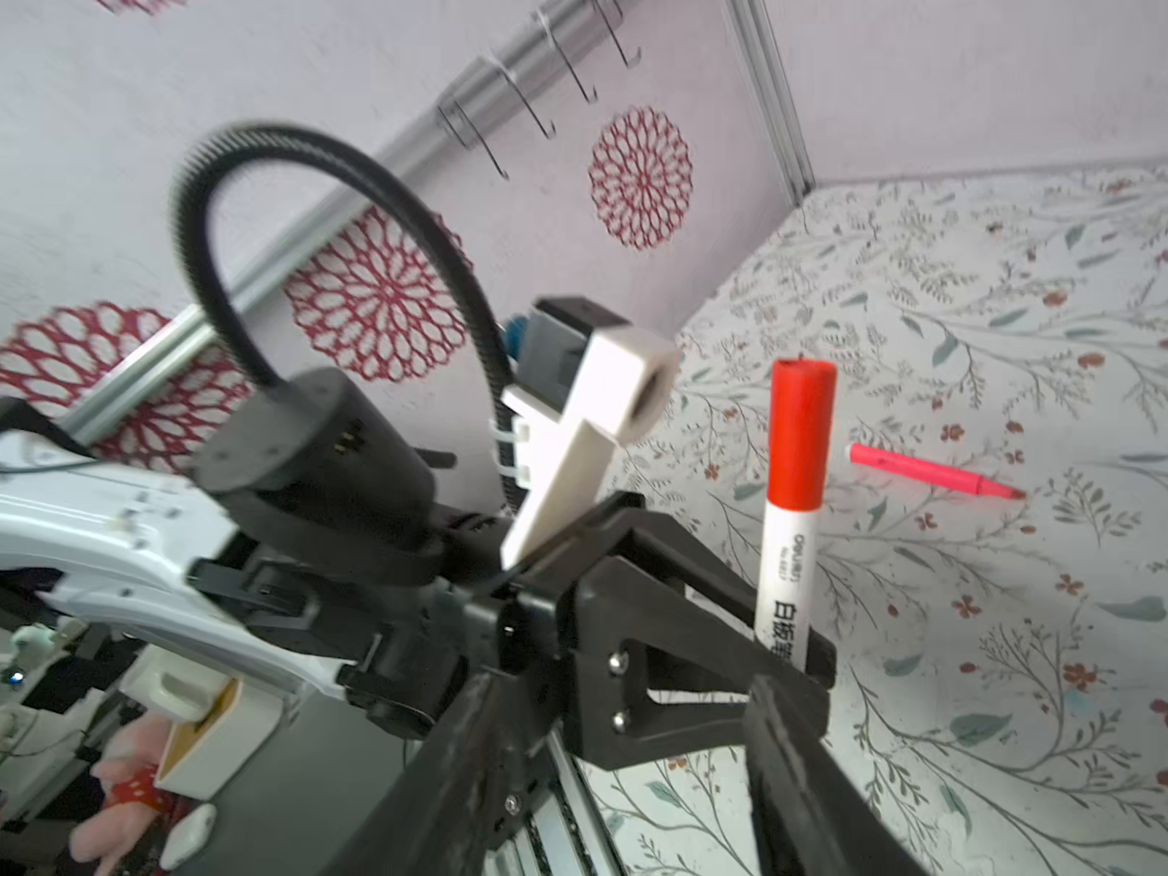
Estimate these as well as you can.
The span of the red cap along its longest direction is 3.9 centimetres.
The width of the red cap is 1.5 centimetres.
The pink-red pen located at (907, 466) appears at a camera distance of 37.9 centimetres.
